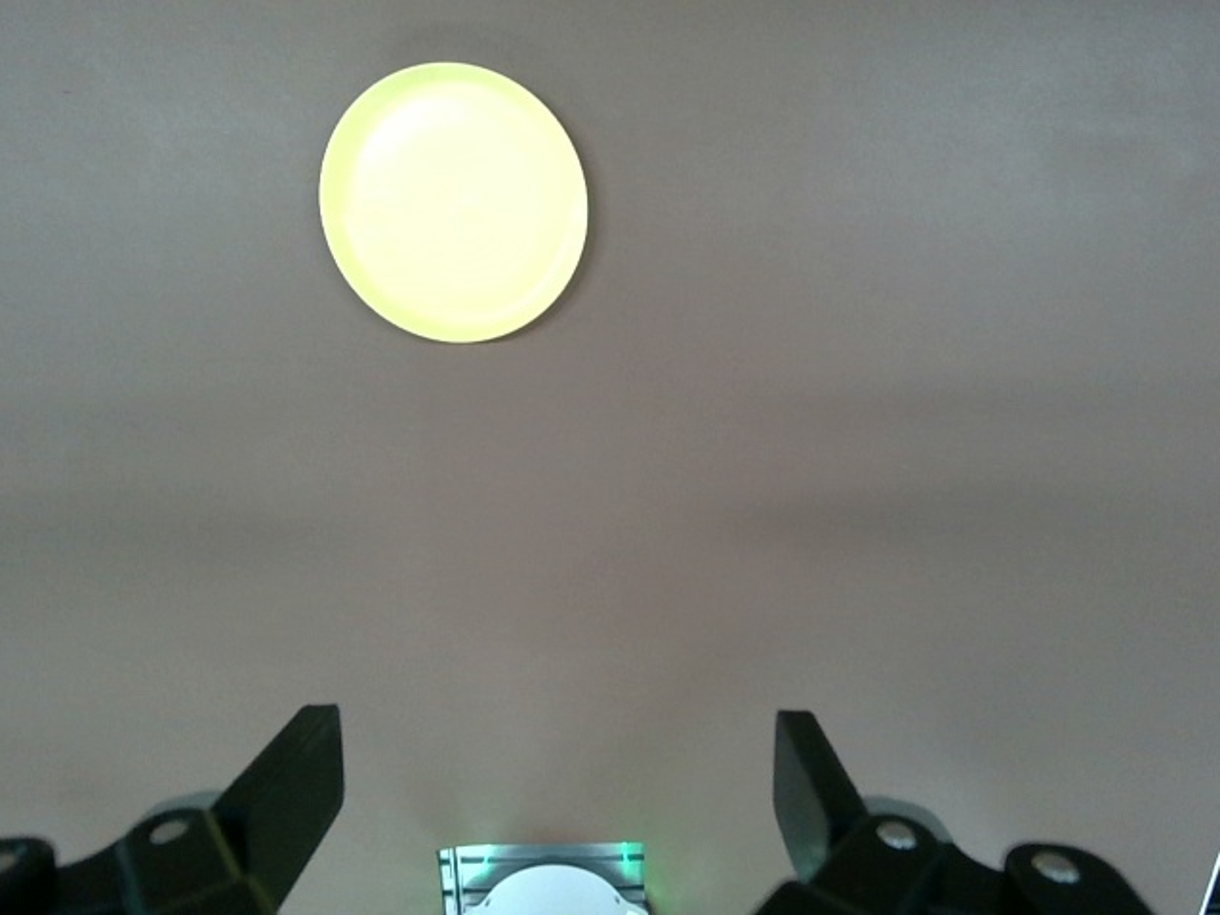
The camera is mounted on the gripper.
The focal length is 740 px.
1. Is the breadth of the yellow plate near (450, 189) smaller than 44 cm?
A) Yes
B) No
A
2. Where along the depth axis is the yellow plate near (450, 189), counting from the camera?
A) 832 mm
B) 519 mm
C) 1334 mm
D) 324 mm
B
